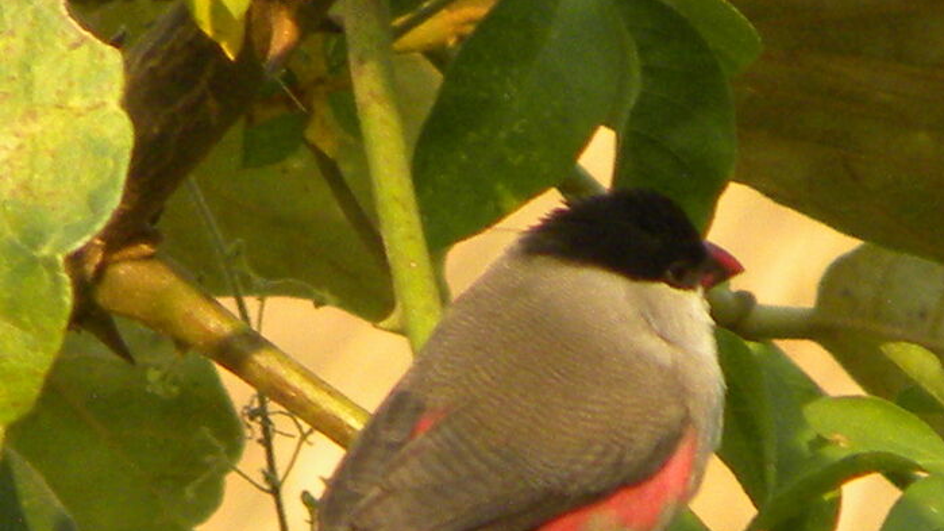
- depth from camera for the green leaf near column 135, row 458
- 47.6 cm
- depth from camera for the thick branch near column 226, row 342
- 39.0 cm
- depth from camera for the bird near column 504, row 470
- 44.3 cm
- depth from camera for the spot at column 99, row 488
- 47.7 cm
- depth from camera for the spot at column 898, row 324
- 46.9 cm
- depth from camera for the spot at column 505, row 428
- 44.9 cm
